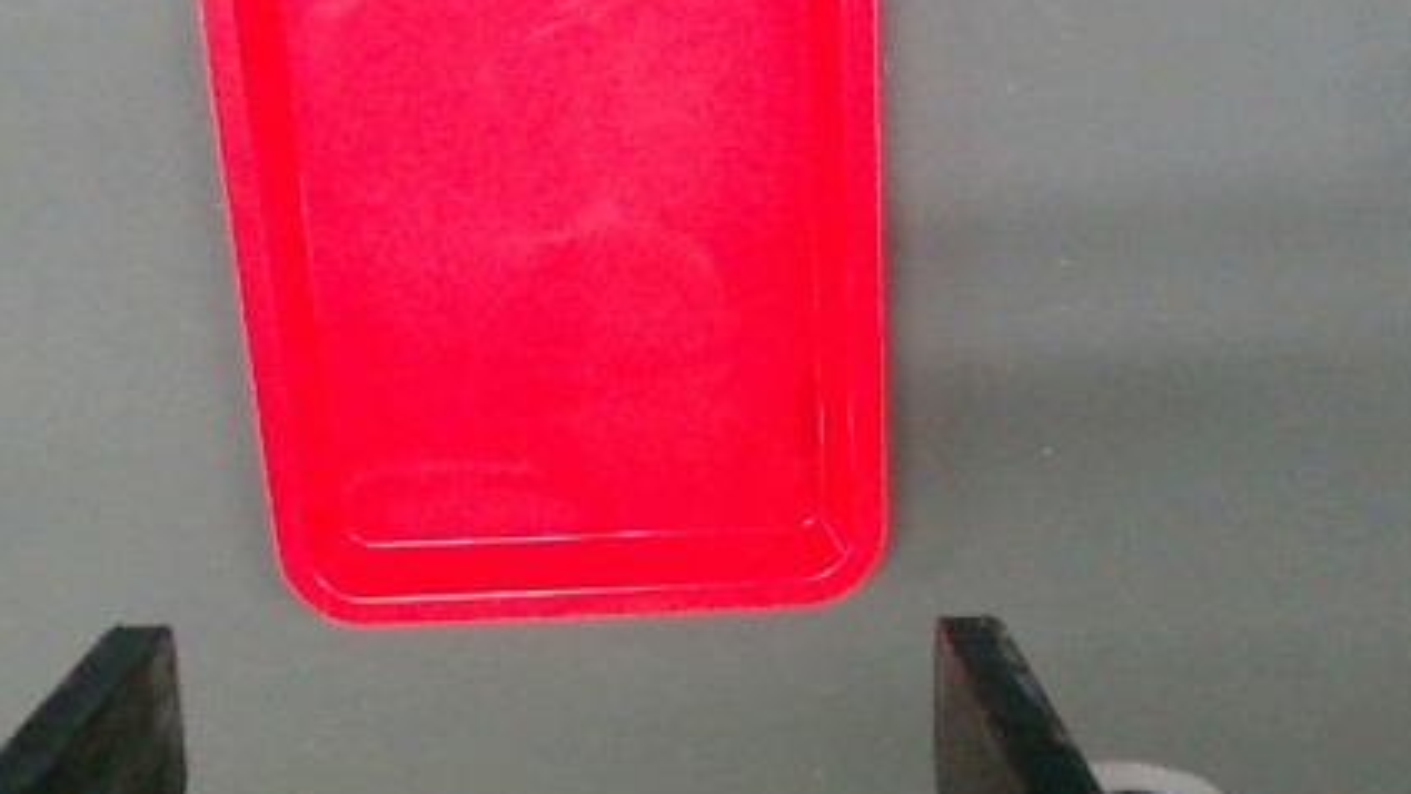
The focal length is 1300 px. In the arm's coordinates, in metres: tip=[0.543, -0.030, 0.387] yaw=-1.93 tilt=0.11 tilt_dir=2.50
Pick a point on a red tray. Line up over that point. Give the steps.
Red tray: pixel (548, 78)
Going straight down, the gripper lands at: (648, 183)
Error right in the image ≈ -0.040 m
Error up in the image ≈ 0.045 m
Image right, in the arm's axes = (cos(yaw), sin(yaw)) = (cos(-1.93), sin(-1.93)) = (-0.352, -0.936)
Image up, in the arm's axes = (-sin(yaw), cos(yaw)) = (0.936, -0.352)
Move = error right × image right + error up × image up = -0.040 × (-0.352, -0.936) + 0.045 × (0.936, -0.352) = (0.056, 0.022) m
New position = tip + move = (0.543, -0.030) + (0.056, 0.022) = (0.599, -0.008) m
Distance to move = √(0.056² + 0.022²) = 0.060 m
Already lined up (within 0.02 m)? 0.060 ≥ 0.02, so no
